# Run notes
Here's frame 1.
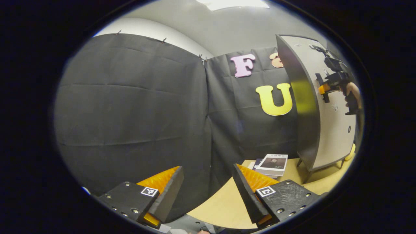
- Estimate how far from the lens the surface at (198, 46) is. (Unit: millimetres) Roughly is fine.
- 2022 mm.
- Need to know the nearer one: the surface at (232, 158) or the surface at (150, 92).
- The surface at (150, 92).
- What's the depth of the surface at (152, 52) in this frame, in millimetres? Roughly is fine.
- 676 mm.
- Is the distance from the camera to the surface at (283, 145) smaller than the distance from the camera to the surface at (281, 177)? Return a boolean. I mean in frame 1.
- False
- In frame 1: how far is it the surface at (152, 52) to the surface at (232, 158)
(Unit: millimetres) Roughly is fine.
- 1453 mm.
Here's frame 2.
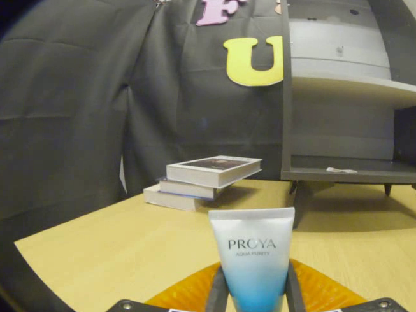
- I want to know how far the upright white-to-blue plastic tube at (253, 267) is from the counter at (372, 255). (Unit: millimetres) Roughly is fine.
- 294 mm.
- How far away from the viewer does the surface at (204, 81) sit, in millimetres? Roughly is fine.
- 943 mm.
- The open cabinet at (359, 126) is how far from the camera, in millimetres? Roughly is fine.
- 508 mm.
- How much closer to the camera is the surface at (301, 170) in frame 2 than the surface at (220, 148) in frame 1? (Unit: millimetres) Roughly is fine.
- 734 mm.
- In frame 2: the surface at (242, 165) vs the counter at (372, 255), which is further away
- The surface at (242, 165).
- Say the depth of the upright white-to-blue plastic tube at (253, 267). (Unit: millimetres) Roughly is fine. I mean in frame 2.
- 99 mm.
